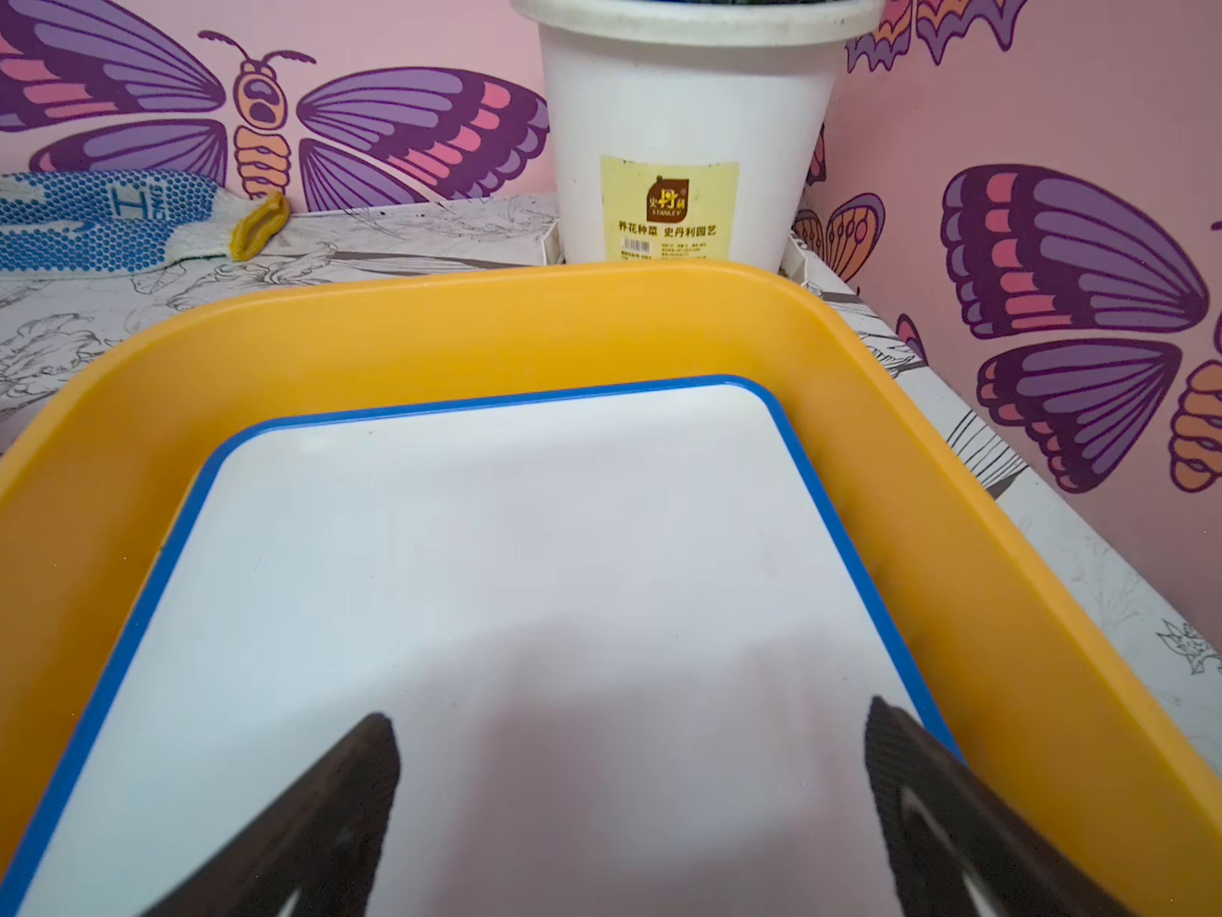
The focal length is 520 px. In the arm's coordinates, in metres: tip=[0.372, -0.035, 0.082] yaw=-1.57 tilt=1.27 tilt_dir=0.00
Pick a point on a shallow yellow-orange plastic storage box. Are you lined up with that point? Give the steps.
Shallow yellow-orange plastic storage box: at (29, 578)
Spot straight below the gripper: (631, 809)
Gap right in the image ≈ -0.151 m
Gap up in the image ≈ 0.036 m
Image right, in the arm's axes = (cos(yaw), sin(yaw)) = (cos(-1.57), sin(-1.57)) = (0.001, -1.000)
Image up, in the arm's axes = (-sin(yaw), cos(yaw)) = (1.000, 0.001)
Move = gap right × image right + gap up × image up = -0.151 × (0.001, -1.000) + 0.036 × (1.000, 0.001) = (0.036, 0.151) m
Goal = tip + move = (0.372, -0.035) + (0.036, 0.151) = (0.408, 0.116) m
Distance to move = √(0.036² + 0.151²) = 0.155 m
Lined up (within 0.02 m)? 0.155 ≥ 0.02, so no
